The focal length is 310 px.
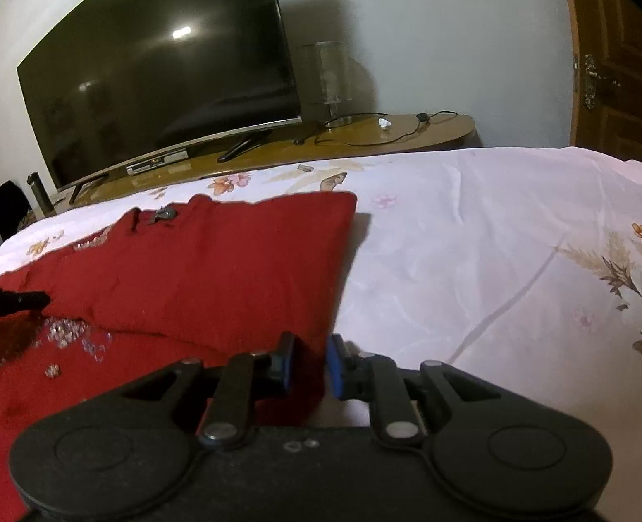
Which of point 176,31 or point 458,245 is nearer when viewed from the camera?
point 458,245

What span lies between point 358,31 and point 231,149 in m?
0.564

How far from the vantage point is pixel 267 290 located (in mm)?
197

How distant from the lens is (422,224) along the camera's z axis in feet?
0.835

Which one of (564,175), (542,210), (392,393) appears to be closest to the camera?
(392,393)

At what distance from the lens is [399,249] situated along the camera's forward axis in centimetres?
23.7

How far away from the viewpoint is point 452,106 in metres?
0.883

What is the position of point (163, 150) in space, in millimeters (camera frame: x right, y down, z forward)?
(-503, -359, 859)

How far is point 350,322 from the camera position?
7.49 inches

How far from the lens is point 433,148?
683 millimetres

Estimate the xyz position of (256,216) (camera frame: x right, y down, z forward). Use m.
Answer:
(-0.057, -0.039, 0.270)

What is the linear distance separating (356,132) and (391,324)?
73.0 centimetres

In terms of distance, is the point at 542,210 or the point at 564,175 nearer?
the point at 542,210

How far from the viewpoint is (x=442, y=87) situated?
85.2 cm

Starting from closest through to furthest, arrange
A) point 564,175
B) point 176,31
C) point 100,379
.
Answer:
point 100,379 < point 564,175 < point 176,31

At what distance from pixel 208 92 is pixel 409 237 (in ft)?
2.563

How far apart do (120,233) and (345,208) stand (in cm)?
26.4

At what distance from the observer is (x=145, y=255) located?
258mm

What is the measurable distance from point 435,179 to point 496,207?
0.080 metres

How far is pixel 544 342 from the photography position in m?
0.143

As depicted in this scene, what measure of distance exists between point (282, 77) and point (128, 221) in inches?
23.13

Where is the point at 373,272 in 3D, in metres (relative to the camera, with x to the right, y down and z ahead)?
(0.038, 0.008, 0.223)

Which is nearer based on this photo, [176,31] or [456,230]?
[456,230]
